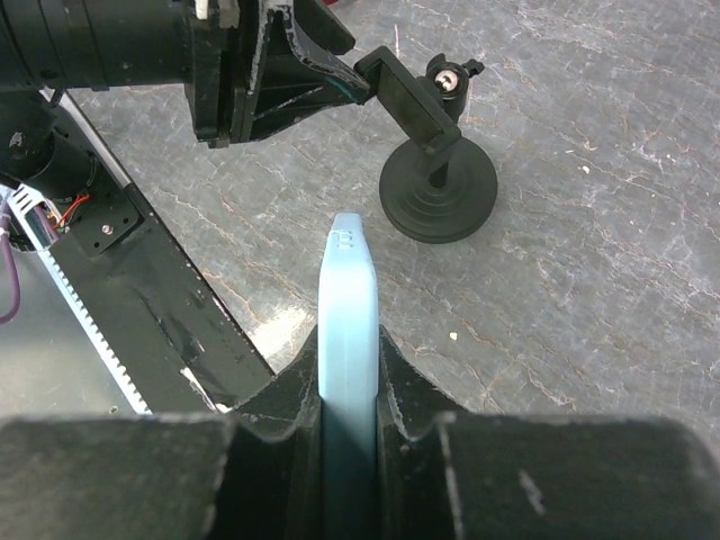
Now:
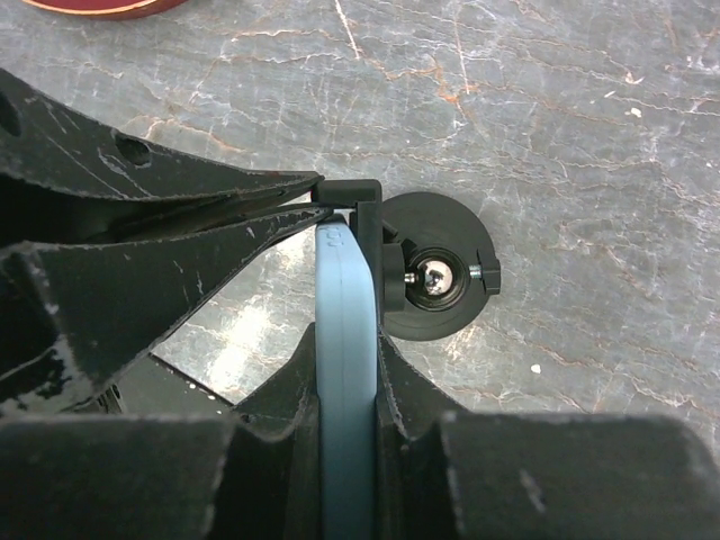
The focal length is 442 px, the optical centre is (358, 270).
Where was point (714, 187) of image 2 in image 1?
[632, 240]
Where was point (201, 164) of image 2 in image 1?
moved
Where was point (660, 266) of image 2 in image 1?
[575, 286]
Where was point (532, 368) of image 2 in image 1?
[450, 334]
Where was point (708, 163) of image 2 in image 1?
[631, 221]
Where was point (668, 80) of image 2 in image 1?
[615, 154]
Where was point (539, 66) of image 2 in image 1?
[523, 119]
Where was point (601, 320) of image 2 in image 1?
[516, 313]
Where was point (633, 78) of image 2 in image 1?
[590, 145]
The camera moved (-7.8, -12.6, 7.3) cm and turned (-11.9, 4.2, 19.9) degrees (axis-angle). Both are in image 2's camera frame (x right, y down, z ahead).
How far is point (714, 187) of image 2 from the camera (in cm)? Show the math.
Match in image 1: (632, 240)
Lens distortion: small
Without the rotation = (632, 240) rotated by (11.9, -4.2, -19.9) degrees = (561, 61)
Shift in x = 561 − 714 = -153 px
Pixels from centre = 561 − 358 = 203 px
Depth = (focal length × move right − pixels from centre × move ahead) / shift = (442 × (-7.8) − 203 × 7.3) / (-153) = (-3447.6 − 1481.9) / (-153) = -4929.5 / (-153) = 32.2 cm
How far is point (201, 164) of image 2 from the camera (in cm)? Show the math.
Match in image 1: it moved, so can't triangulate
Estimated depth ≈ 11.1 cm
